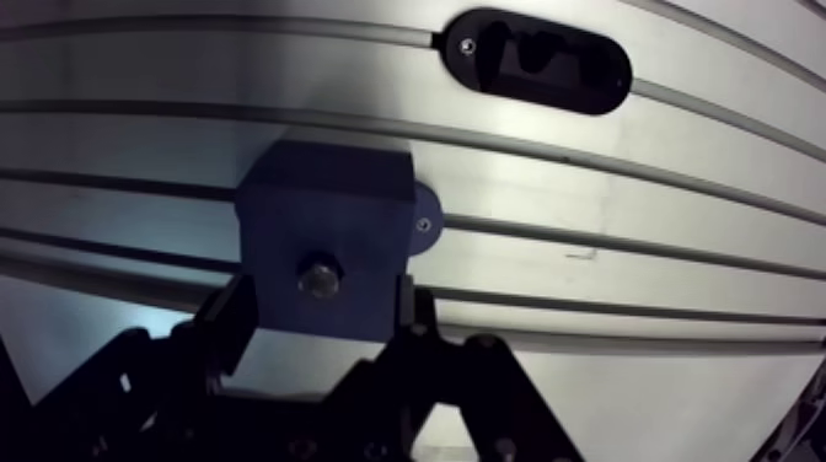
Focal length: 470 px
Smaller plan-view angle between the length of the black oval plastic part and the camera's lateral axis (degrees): 9
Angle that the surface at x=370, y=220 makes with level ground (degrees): 1
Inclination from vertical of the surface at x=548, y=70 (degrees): 86
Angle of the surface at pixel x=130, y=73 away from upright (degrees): 90
